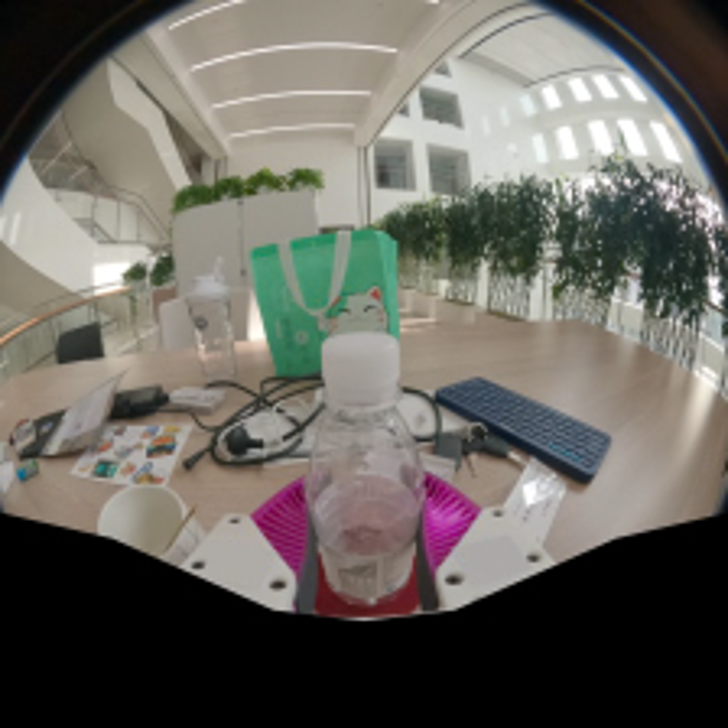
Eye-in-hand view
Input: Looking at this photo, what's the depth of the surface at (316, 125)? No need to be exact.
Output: 539 cm, roughly.
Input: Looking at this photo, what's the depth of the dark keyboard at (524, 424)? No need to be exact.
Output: 32 cm, roughly.
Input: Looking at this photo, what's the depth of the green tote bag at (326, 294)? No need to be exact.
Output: 46 cm, roughly.
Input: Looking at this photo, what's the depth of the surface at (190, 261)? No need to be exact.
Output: 226 cm, roughly.
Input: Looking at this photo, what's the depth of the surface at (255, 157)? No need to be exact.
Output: 557 cm, roughly.
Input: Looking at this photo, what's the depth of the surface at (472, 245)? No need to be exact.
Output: 275 cm, roughly.
